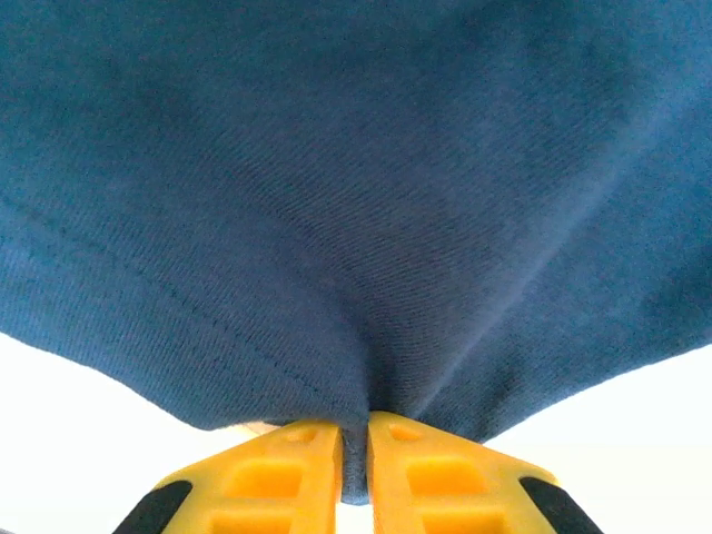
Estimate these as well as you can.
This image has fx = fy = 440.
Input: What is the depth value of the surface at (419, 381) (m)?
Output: That's 0.080 meters.
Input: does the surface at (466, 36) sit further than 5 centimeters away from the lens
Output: Yep.
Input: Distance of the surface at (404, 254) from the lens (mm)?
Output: I'd say 71 millimeters.
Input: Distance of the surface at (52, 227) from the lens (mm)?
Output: It's roughly 64 millimeters from the lens.
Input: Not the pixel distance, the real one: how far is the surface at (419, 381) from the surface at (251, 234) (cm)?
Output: Best guess: 4.0 centimeters.
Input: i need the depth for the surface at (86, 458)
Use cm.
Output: Looks like 9.6 centimeters.
